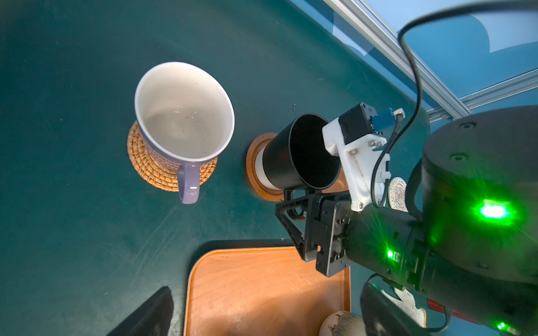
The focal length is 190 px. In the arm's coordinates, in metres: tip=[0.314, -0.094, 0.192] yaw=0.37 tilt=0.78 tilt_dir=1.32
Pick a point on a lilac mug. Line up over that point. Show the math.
Lilac mug: pixel (178, 135)
Spot straight below the gripper: (194, 243)
Offset right in the picture ≈ -0.028 m
Offset up in the picture ≈ 0.130 m
Picture right, in the arm's axes = (cos(yaw), sin(yaw)) = (cos(0.37), sin(0.37)) = (0.932, 0.362)
Picture up, in the arm's axes = (-sin(yaw), cos(yaw)) = (-0.362, 0.932)
Move = offset right × picture right + offset up × picture up = -0.028 × (0.932, 0.362) + 0.130 × (-0.362, 0.932) = (-0.073, 0.111) m
Goal = tip + move = (0.314, -0.094) + (-0.073, 0.111) = (0.241, 0.017) m
Length of the move = √((-0.073)² + 0.111²) = 0.133 m
Lined up before the move (within 0.02 m)? 0.133 ≥ 0.02, so no
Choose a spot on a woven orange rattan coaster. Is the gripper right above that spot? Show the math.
Woven orange rattan coaster: pixel (157, 175)
Spot straight below the gripper: (194, 243)
Offset right in the picture ≈ -0.047 m
Offset up in the picture ≈ 0.080 m
Picture right, in the arm's axes = (cos(yaw), sin(yaw)) = (cos(0.37), sin(0.37)) = (0.932, 0.362)
Picture up, in the arm's axes = (-sin(yaw), cos(yaw)) = (-0.362, 0.932)
Move = offset right × picture right + offset up × picture up = -0.047 × (0.932, 0.362) + 0.080 × (-0.362, 0.932) = (-0.073, 0.058) m
Goal = tip + move = (0.314, -0.094) + (-0.073, 0.058) = (0.241, -0.036) m
Length of the move = √((-0.073)² + 0.058²) = 0.093 m
Lined up (within 0.02 m)? 0.093 ≥ 0.02, so no
